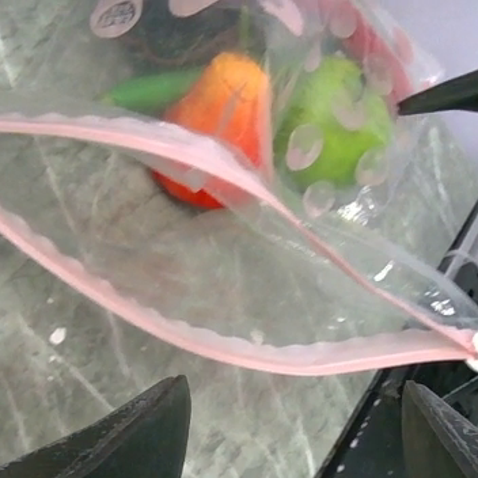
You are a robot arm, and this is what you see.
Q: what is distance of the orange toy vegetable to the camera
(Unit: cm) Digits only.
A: 26.5
